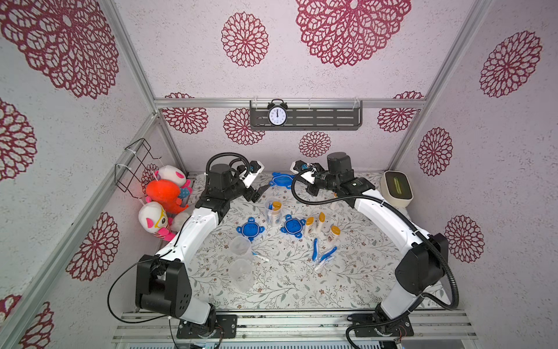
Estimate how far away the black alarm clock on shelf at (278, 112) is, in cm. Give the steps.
Physical size ≈ 12.2 cm
Opposite edges: (278, 98), (278, 126)
Size in pixels = 126 − 98 = 28 px
Focal length ≈ 220 px
Distance = focal length × physical size ÷ size in pixels = 220 × 12.2 ÷ 28 = 95.9 cm
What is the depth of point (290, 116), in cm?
96.1
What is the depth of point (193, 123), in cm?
103.8
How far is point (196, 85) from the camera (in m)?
0.90
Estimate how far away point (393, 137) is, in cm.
111.3
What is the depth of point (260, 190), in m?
0.73
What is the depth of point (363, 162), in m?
1.26
